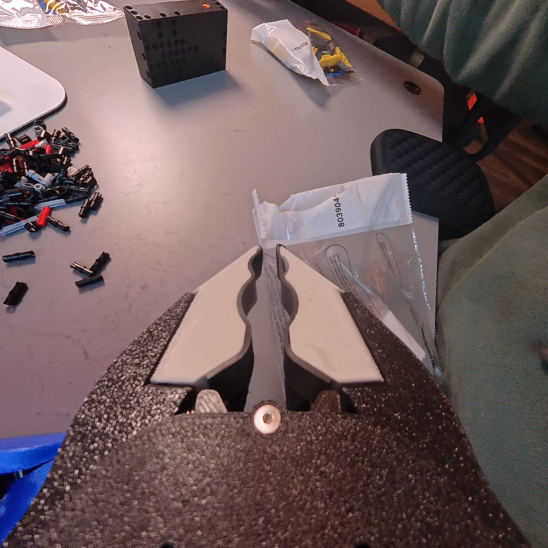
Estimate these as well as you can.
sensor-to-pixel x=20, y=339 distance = 14.8 cm
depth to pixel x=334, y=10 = 43.4 cm
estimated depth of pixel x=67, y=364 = 14.9 cm
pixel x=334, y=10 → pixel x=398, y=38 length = 13.6 cm
